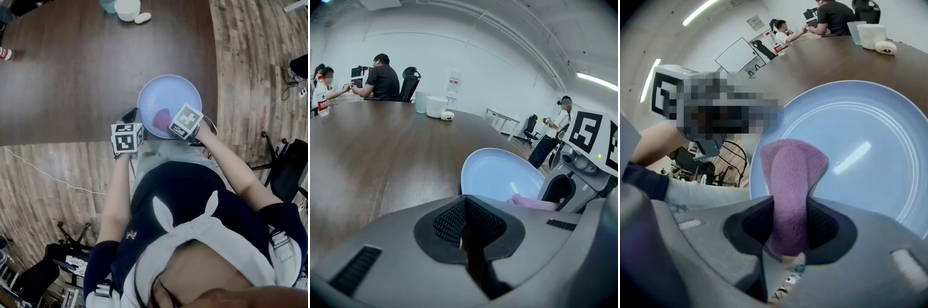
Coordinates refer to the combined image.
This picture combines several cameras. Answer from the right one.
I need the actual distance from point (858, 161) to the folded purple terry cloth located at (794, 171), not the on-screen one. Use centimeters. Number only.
8.0
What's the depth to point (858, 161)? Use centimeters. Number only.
8.1
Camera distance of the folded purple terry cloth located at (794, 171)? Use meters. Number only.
0.095
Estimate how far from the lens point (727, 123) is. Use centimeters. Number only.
13.6
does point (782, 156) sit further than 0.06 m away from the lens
yes
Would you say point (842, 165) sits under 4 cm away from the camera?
no
